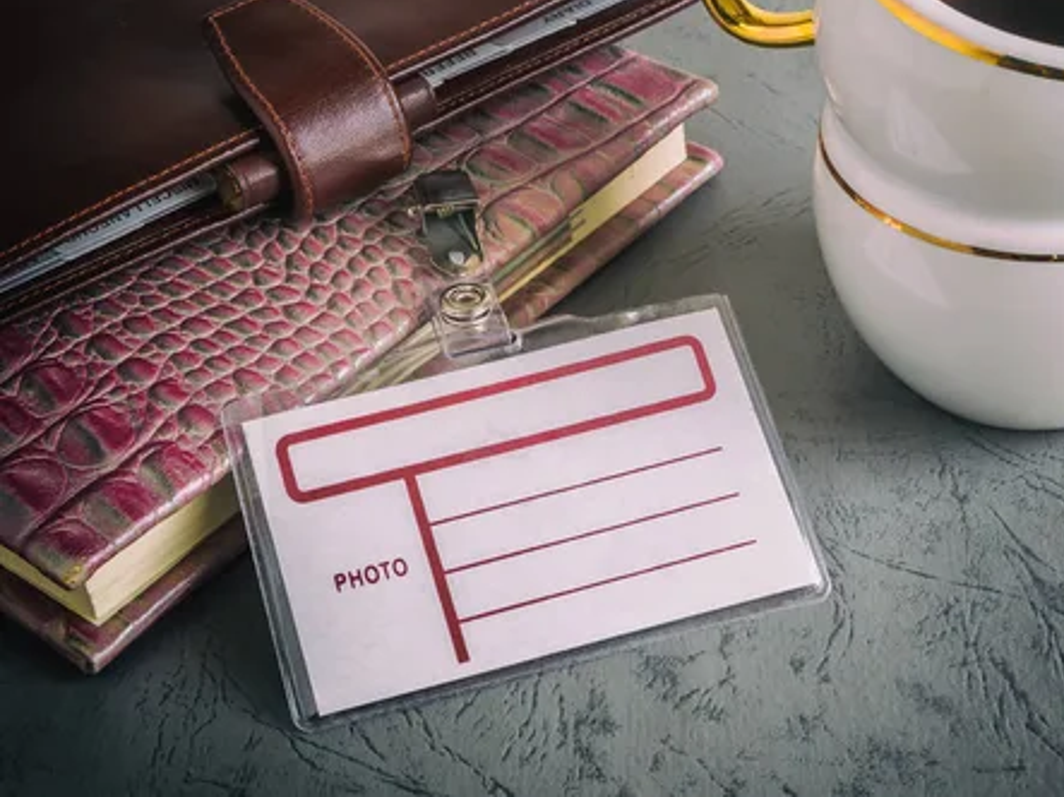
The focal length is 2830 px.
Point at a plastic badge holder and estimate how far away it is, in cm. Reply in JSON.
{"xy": [517, 510], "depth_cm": 53.5}
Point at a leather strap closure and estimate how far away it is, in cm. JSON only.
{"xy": [313, 97], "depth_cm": 56.3}
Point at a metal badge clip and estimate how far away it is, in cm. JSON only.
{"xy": [459, 267], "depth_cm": 56.8}
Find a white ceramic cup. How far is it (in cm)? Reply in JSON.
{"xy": [995, 75], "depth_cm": 49.2}
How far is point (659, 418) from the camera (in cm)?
55.1
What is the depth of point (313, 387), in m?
0.543
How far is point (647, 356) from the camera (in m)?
0.561
